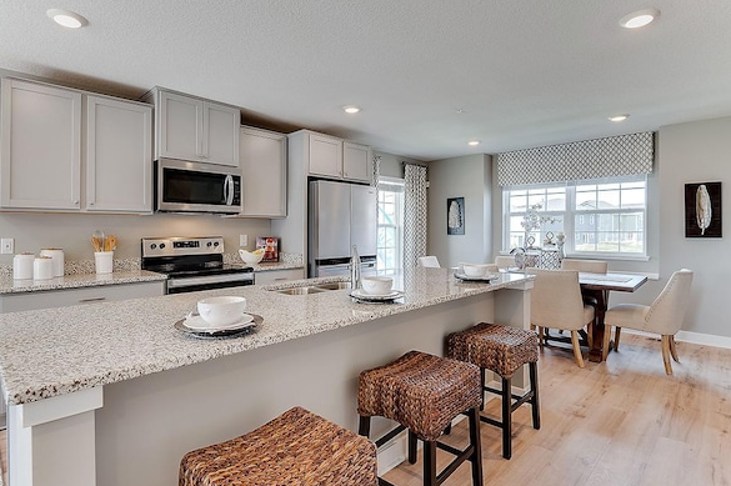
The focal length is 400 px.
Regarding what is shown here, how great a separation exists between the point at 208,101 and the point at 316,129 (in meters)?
1.35

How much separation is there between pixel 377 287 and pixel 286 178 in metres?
3.01

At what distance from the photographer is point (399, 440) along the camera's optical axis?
212 cm

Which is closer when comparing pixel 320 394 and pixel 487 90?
pixel 320 394

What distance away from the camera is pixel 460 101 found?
3.71m

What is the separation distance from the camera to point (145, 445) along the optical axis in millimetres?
1183

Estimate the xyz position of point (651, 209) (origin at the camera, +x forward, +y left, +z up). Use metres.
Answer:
(4.91, -3.48, 0.41)

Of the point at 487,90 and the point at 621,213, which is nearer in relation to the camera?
the point at 487,90

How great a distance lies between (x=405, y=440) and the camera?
215 centimetres

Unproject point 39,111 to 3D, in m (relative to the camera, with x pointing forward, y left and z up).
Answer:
(2.88, 2.35, 0.94)

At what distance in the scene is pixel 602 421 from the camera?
8.52 ft

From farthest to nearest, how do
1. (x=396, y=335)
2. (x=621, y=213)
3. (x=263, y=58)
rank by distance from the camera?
(x=621, y=213) → (x=263, y=58) → (x=396, y=335)

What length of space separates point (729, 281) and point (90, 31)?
5997mm

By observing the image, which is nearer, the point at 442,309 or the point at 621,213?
the point at 442,309

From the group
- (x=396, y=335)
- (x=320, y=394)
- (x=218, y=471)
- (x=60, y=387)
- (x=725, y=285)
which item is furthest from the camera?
(x=725, y=285)

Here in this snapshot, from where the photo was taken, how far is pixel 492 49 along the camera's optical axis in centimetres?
266

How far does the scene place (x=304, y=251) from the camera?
4334mm

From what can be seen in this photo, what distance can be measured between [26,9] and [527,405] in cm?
387

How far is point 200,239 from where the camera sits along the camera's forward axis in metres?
4.05

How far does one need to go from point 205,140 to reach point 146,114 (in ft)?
1.62

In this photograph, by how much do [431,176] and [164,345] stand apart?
6.13 meters

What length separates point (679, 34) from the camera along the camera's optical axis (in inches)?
96.5

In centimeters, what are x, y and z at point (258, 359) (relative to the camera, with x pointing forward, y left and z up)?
(147, 40, -43)
